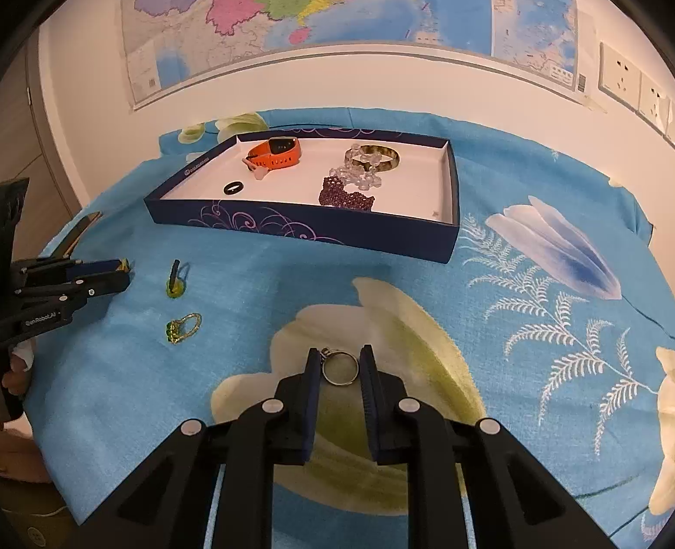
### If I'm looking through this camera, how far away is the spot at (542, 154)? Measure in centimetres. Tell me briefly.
The distance from the camera to the spot at (542, 154) is 26.7 centimeters.

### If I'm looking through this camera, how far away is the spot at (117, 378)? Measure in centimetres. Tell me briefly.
The distance from the camera to the spot at (117, 378) is 11.7 centimeters.

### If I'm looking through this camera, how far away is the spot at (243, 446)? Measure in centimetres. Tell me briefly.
The distance from the camera to the spot at (243, 446) is 5.6 centimeters.

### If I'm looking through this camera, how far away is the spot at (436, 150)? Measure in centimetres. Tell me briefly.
The distance from the camera to the spot at (436, 150) is 27.5 centimeters.

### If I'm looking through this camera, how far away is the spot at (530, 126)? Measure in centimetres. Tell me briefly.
The distance from the camera to the spot at (530, 126) is 26.4 centimeters.

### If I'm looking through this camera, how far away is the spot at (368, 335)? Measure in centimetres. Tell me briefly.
The distance from the camera to the spot at (368, 335) is 13.5 centimeters.

